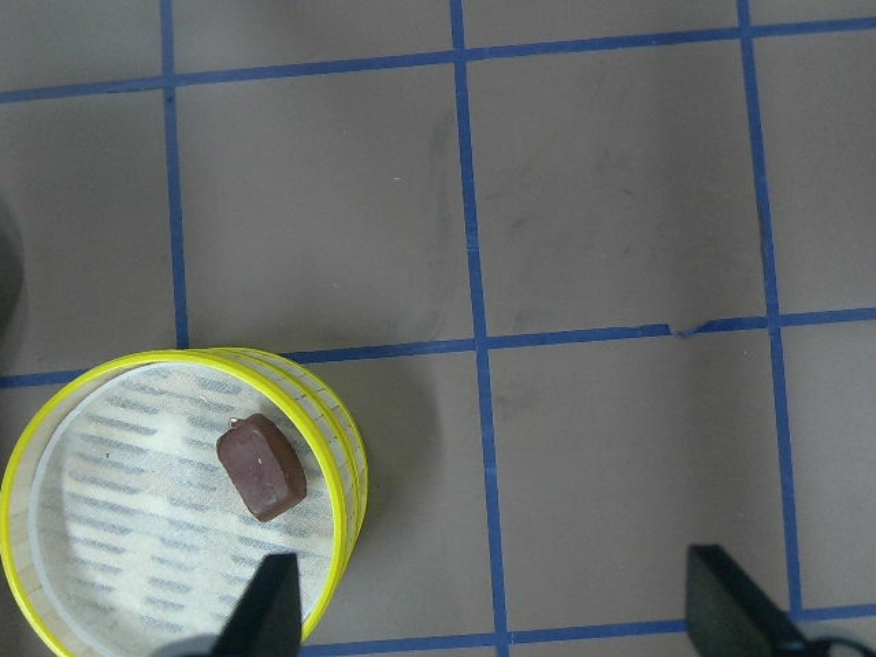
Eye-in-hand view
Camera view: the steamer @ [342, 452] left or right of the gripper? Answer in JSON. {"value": "left"}
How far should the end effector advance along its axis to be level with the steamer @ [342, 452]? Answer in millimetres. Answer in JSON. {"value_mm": 273}
